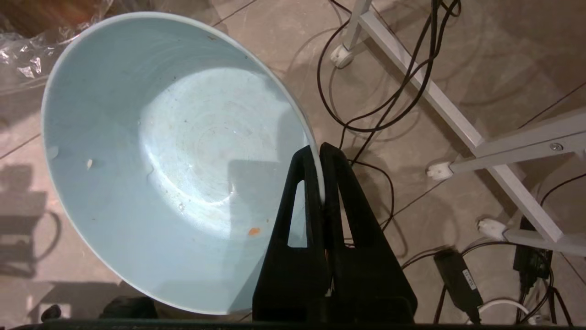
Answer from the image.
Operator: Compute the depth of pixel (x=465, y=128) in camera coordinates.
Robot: 51.8 cm
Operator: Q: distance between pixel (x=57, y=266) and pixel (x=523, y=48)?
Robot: 118.0 cm
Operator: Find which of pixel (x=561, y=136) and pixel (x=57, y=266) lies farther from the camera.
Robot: Pixel (x=57, y=266)
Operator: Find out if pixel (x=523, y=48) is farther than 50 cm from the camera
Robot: Yes
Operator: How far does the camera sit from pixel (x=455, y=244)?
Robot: 63.7 cm
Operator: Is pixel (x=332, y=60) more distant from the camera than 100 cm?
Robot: No
